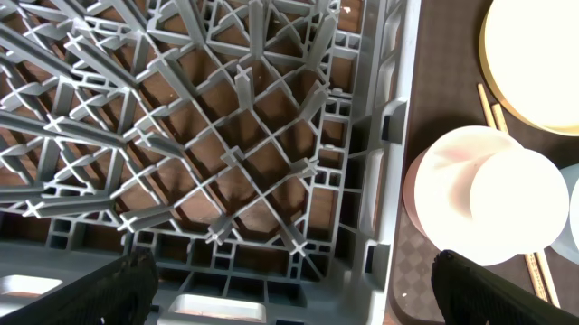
- Estimate how far from the lens the light blue bowl at (562, 245) is. Tell me briefly.
- In camera coordinates, the light blue bowl at (562, 245) has a depth of 10.9 inches.
- Which way must you shift to be aligned with the light blue bowl at (562, 245): left or right? Tell me briefly.
- From the hand's current position, the light blue bowl at (562, 245) is to the right.
